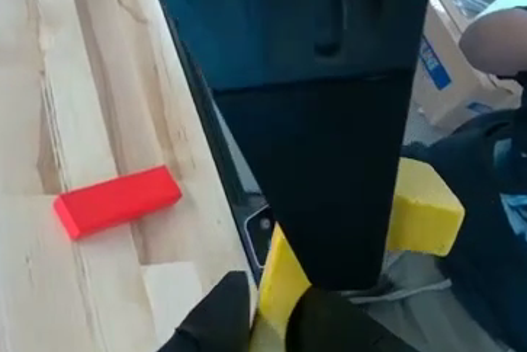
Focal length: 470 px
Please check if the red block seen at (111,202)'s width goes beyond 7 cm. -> Nope
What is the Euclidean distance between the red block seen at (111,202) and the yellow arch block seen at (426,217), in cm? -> 26.5 cm
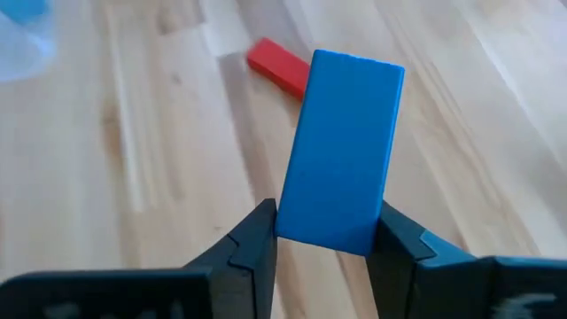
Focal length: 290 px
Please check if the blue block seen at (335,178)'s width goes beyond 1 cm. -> Yep
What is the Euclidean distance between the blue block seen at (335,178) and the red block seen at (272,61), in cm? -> 16.9 cm
